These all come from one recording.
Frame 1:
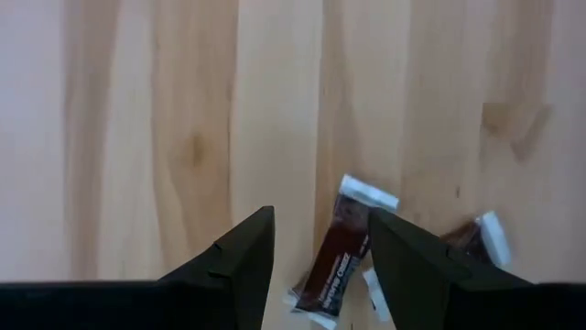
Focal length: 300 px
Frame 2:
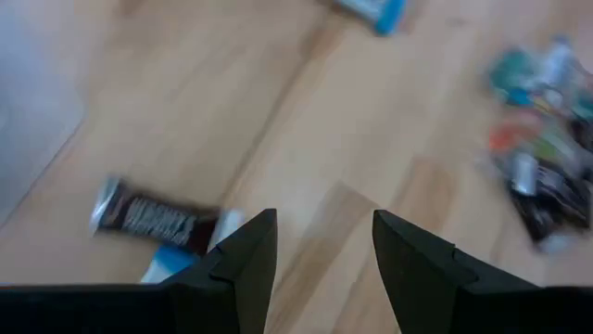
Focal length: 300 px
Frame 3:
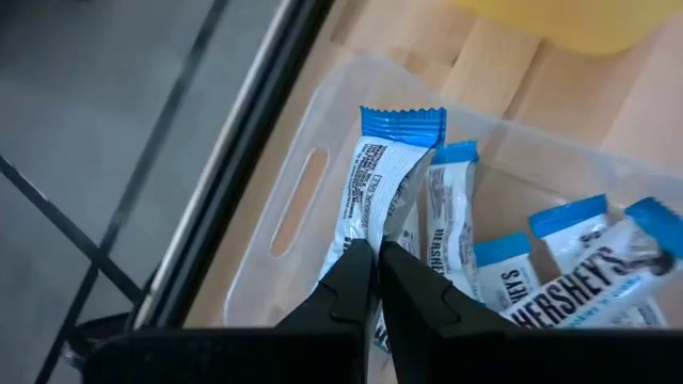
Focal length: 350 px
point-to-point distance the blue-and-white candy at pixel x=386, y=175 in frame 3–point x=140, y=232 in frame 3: 61.3in
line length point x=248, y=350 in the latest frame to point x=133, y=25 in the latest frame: 77.7in
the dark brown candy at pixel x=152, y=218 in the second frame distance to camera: 6.3in
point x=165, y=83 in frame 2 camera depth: 7.2in
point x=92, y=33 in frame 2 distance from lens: 7.0in
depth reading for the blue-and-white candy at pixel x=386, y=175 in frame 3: 4.1in
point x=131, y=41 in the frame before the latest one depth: 7.2in
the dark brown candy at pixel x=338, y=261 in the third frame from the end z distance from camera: 5.9in
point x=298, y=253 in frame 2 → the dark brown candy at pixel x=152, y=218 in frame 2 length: 3.4in
